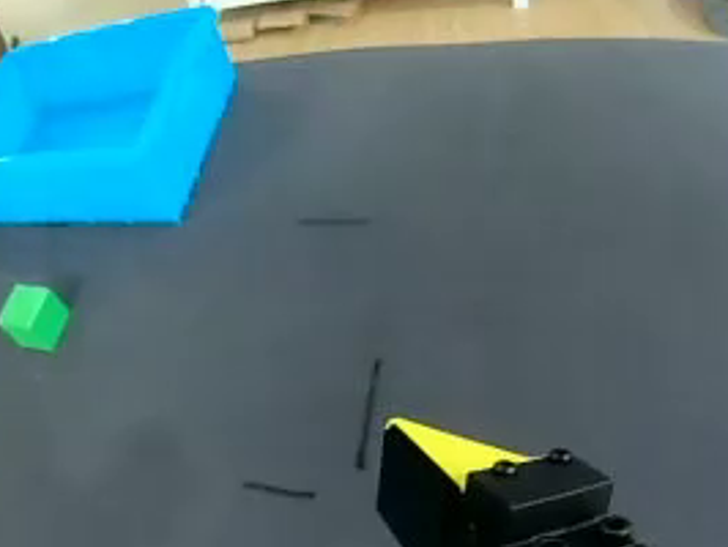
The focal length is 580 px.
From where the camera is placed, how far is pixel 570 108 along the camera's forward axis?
377mm

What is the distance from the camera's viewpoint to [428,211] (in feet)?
1.13

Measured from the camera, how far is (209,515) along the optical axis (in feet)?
0.84

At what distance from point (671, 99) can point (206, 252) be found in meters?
0.35

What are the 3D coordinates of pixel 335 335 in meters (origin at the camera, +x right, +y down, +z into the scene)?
(-0.015, 0.032, 0.307)

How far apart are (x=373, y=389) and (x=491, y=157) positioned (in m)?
0.17

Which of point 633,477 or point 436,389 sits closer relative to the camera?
point 633,477

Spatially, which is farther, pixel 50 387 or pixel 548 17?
pixel 548 17

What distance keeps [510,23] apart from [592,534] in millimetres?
1803

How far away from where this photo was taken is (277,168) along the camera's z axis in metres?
0.39

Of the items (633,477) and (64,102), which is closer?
(633,477)

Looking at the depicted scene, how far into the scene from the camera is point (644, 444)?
9.64 inches

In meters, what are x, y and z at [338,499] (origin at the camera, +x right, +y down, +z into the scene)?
(-0.007, 0.104, 0.254)

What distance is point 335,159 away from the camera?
383 mm

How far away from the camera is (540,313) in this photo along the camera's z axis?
0.967 ft

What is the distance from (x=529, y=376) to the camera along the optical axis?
0.28 meters

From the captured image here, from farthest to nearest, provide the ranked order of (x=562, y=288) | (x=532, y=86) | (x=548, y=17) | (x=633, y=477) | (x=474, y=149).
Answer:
(x=548, y=17)
(x=532, y=86)
(x=474, y=149)
(x=562, y=288)
(x=633, y=477)

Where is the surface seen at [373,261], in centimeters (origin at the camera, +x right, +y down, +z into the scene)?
(0.6, -0.7, 33.1)

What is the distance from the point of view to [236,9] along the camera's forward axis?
1.88 meters

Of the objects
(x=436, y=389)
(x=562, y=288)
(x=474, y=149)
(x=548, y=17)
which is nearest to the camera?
(x=436, y=389)

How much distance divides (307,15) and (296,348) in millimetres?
1750

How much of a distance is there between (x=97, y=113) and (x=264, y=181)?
8.01 inches

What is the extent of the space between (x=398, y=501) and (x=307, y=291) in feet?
0.73
